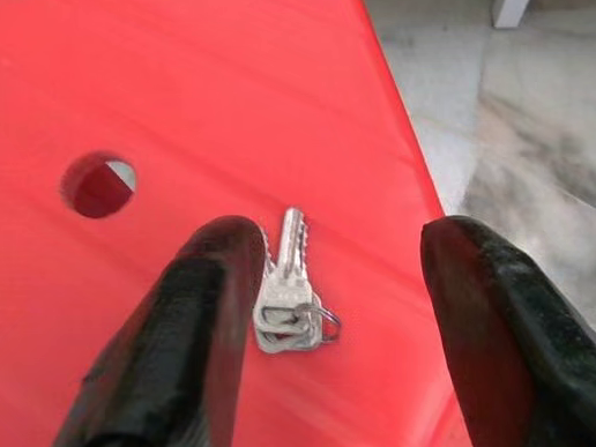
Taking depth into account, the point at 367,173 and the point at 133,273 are 96 mm apart.
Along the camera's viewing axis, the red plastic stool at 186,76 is 210 mm out.
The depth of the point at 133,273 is 177 mm.
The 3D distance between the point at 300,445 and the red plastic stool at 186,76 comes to 158 mm.
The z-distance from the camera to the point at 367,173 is 181 mm.
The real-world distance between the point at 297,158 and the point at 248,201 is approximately 26 mm.
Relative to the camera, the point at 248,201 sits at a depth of 182 mm.
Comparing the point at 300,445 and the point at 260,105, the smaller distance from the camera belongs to the point at 300,445.
